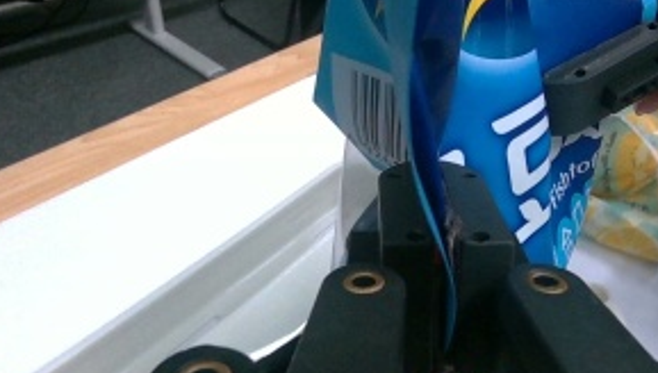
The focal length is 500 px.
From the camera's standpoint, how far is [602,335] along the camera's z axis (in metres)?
0.058

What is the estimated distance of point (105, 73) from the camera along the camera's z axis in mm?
1670

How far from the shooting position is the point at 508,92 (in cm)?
10.9

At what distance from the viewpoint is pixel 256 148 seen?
0.418 meters

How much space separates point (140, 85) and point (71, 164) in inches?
51.26

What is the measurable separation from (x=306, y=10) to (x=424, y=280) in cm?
164.4

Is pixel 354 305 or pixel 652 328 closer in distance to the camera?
pixel 354 305

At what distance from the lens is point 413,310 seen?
0.081 metres

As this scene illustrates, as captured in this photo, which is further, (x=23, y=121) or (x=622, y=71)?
(x=23, y=121)

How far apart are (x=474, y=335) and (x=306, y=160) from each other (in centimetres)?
33.5

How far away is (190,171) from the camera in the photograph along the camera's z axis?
0.393m

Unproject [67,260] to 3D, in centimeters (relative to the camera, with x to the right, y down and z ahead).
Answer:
(-16.1, 4.6, 32.4)

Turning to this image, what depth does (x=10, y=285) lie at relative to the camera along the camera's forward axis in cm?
30.8

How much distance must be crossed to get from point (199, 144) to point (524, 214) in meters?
0.328

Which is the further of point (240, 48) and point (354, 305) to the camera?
point (240, 48)

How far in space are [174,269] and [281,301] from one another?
72mm

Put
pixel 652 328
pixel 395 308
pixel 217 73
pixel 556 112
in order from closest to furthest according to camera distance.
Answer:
pixel 395 308 < pixel 556 112 < pixel 652 328 < pixel 217 73

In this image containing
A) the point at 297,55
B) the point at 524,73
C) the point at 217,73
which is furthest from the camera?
the point at 217,73

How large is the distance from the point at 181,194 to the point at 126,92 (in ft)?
4.460

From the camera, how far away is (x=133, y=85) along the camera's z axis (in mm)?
1627

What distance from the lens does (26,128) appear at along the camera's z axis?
1.443m

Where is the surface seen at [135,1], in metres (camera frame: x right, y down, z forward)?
(-0.770, -0.747, 2.073)

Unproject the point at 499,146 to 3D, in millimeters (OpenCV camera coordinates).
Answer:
(40, -9, 113)
